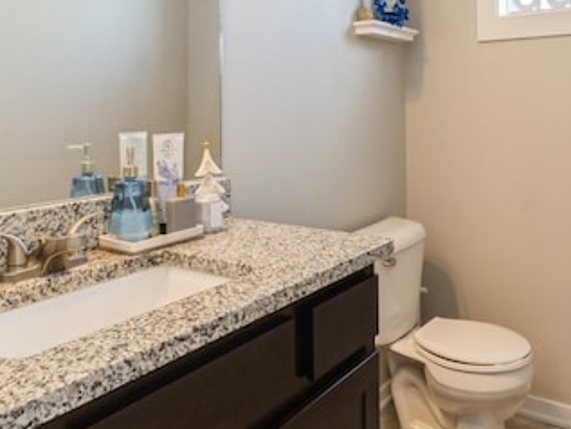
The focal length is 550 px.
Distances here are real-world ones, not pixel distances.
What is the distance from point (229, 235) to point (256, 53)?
1.97 ft

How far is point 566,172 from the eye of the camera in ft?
6.63

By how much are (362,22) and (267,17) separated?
0.49 metres

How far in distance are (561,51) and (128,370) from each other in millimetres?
1928

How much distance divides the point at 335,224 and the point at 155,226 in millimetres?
864

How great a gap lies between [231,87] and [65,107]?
0.48 metres

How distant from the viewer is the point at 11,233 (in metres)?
1.20

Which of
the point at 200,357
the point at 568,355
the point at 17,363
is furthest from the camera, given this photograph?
the point at 568,355

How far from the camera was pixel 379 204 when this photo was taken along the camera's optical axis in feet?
7.57

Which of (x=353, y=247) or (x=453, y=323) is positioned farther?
(x=453, y=323)

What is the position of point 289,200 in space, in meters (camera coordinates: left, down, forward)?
(-0.02, -0.05, 1.86)

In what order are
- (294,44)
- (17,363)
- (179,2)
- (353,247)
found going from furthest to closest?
(294,44) → (179,2) → (353,247) → (17,363)

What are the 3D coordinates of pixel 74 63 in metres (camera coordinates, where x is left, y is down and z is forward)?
(0.47, -0.35, 1.29)

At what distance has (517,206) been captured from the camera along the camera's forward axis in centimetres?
217

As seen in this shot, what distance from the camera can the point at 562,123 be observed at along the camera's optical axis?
2.00m

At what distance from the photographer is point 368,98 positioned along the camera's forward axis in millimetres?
2181

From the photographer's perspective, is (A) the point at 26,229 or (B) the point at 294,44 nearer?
(A) the point at 26,229

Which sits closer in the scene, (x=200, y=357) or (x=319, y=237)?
(x=200, y=357)

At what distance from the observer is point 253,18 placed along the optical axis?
1.64 meters

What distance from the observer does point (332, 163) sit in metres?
2.03

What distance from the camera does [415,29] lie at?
2292 mm

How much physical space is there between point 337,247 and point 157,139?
0.56 meters

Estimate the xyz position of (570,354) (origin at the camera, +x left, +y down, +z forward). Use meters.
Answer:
(-1.14, 0.55, 2.14)
